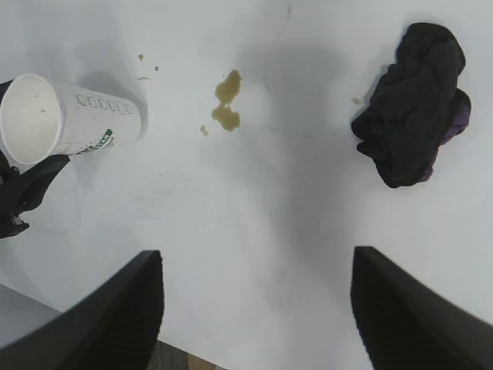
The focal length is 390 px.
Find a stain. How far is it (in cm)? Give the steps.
Location: (228, 89)
Endpoints: (225, 128), (227, 77)
Size in pixels = √((227 − 225)² + (128 − 77)²) = 51 px
Actual size ≈ 5.3 cm
Depth = focal length × actual size / size in pixels = 390 × 5.3 / 51 = 40.5 cm
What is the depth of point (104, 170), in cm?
53.7
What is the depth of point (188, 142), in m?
0.447
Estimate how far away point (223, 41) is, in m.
0.411
